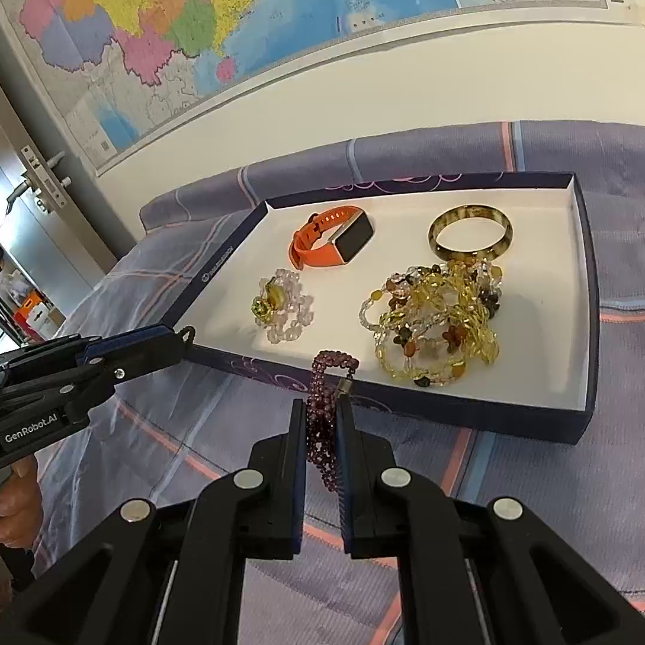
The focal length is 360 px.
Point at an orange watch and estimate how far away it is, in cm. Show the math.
Location: (353, 224)
Endpoints: (288, 252), (371, 225)
Size in the image = √((371 − 288)² + (252 − 225)²) = 87 px
Physical size ≈ 7.1 cm
Distance from the camera = focal length × physical size ÷ size in the image = 360 × 7.1 ÷ 87 = 29.4 cm
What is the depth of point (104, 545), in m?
0.051
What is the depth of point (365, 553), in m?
0.066
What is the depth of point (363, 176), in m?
0.366
